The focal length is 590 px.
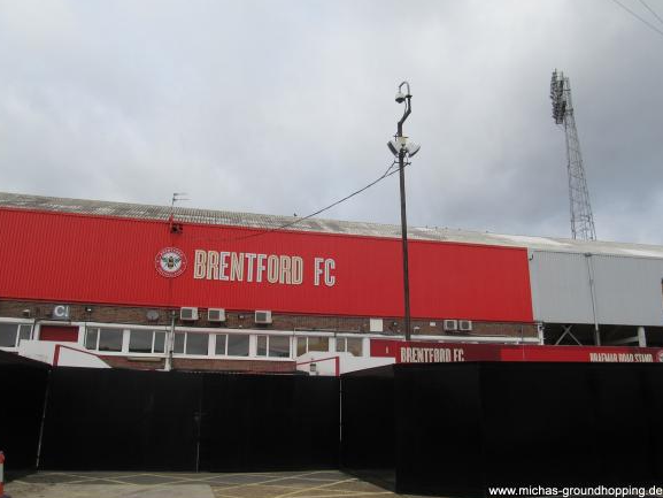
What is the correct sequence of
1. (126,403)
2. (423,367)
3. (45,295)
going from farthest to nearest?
1. (45,295)
2. (126,403)
3. (423,367)

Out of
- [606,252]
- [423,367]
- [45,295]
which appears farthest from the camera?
[606,252]

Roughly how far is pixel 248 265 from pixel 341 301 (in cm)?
460

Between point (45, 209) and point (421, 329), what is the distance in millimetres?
18591

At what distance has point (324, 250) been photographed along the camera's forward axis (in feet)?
91.7

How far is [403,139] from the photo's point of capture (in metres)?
16.9

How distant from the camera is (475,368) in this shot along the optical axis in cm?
995

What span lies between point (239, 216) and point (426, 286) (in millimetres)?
11902

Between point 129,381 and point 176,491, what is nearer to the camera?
point 176,491

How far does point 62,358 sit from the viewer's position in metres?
17.3

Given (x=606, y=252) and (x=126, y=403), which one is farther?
(x=606, y=252)

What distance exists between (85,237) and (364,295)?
1259 cm

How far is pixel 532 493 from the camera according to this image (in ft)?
32.0

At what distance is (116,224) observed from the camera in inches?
1020

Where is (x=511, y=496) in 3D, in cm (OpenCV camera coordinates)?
(295, 403, 966)

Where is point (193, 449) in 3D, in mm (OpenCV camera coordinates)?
(-3012, 4369, 12970)

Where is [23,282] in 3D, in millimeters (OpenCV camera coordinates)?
(-12637, 1370, 24444)

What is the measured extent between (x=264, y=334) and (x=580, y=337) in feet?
60.9

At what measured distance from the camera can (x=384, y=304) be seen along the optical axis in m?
28.0

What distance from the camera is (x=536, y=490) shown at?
385 inches

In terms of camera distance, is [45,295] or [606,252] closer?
[45,295]

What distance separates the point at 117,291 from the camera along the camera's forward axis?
25.2m

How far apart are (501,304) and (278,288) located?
11.3 meters
